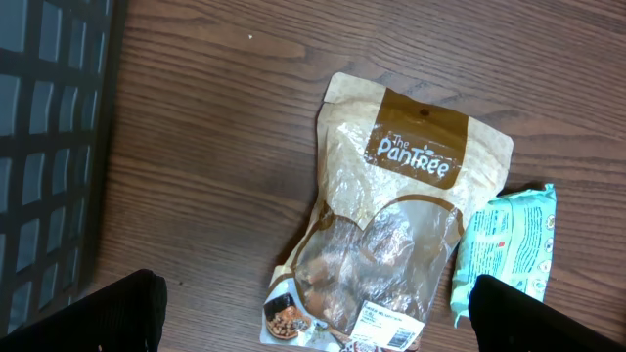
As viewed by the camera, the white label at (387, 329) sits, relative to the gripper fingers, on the right.
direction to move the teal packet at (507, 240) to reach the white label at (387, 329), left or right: left
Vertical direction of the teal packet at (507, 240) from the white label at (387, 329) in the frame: up
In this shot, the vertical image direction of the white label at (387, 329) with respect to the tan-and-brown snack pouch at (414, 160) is down.
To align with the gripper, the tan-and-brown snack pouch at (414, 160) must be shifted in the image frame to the left.
